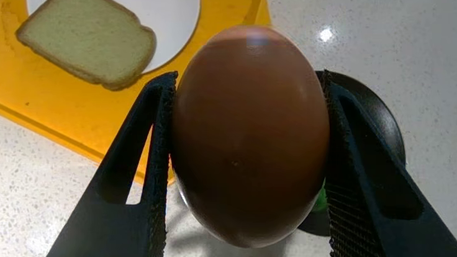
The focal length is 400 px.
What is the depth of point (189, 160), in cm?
9.6
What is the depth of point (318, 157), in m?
0.096
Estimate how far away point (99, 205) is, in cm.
8.0
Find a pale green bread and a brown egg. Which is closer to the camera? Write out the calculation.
Pale green bread: at (84, 31), depth: about 45.4 cm
Brown egg: at (249, 149), depth: about 8.9 cm
Depths: 8.9 < 45.4
Answer: brown egg
